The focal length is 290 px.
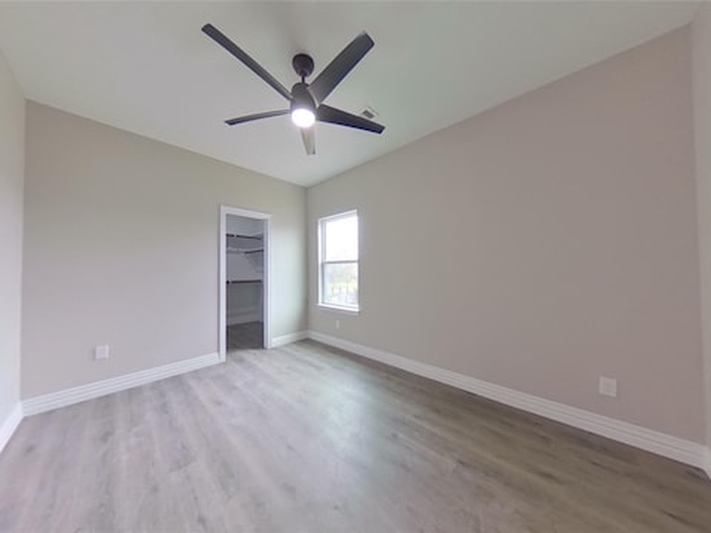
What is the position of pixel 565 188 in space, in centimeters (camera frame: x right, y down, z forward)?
(157, -59, 224)

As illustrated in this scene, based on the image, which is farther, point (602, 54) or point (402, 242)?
point (402, 242)

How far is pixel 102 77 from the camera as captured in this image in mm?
2044

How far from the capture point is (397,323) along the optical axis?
3402 millimetres

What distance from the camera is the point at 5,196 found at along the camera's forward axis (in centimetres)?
189

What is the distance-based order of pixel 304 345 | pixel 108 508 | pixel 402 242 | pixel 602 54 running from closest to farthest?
pixel 108 508 < pixel 602 54 < pixel 402 242 < pixel 304 345

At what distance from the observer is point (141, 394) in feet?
8.57

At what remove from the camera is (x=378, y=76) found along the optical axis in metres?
2.13

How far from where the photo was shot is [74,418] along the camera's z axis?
7.13ft

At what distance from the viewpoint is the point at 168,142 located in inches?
120

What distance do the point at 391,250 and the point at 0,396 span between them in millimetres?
3445

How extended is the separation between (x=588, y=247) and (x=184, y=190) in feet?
12.8

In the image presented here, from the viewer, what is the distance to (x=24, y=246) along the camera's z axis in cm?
223

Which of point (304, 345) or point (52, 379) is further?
point (304, 345)

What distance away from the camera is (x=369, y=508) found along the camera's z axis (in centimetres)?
142

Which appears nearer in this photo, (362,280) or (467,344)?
(467,344)

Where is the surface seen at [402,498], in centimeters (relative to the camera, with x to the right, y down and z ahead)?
(23, 120, 149)

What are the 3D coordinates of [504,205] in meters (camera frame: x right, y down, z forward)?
(1.28, -0.54, 2.55)

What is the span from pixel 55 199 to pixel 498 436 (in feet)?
13.3

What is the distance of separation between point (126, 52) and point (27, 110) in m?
1.30

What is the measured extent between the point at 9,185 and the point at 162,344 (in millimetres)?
1836

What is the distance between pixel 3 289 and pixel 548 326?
400cm

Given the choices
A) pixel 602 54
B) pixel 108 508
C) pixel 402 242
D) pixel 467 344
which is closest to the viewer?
pixel 108 508
